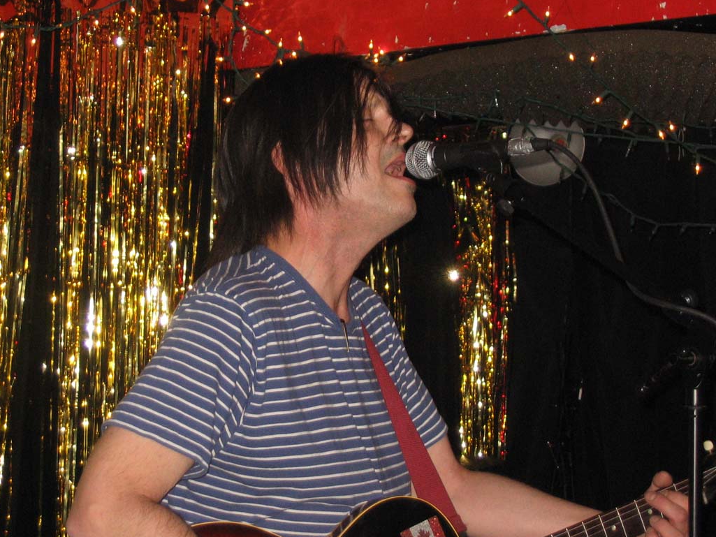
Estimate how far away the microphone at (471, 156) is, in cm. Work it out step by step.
Edges: (406, 154), (555, 148)
Actual span across the line of sight ≈ 29.9 cm
Span in the image = √((555 − 406)² + (154 − 148)²) = 149 px
Focal length ≈ 830 px
Depth = focal length × actual span ÷ span in the image = 830 × 29.9 ÷ 149 = 166.6 cm
